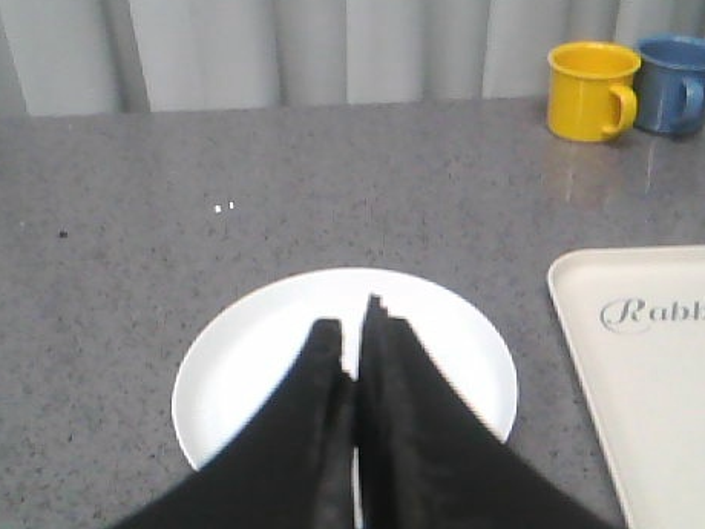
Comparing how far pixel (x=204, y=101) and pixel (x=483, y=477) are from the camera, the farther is pixel (x=204, y=101).
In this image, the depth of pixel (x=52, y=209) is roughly 62 centimetres.
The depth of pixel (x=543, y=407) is 42 centimetres.
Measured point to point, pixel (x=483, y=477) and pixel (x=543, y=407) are 36 centimetres apart.
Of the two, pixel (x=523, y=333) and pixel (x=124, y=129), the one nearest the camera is pixel (x=523, y=333).
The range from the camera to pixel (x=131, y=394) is 45 centimetres.
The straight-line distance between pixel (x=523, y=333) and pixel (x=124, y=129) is 46 centimetres.
